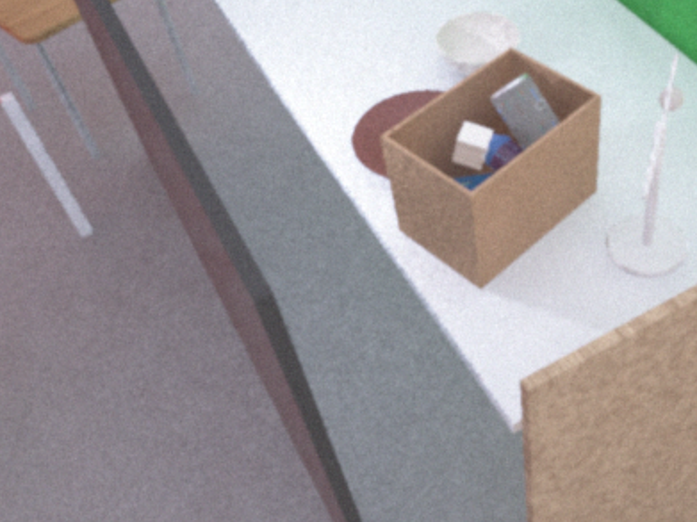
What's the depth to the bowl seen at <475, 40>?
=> 6.1 ft
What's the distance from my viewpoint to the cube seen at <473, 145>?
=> 4.6 ft
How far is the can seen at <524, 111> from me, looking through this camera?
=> 4.6 ft
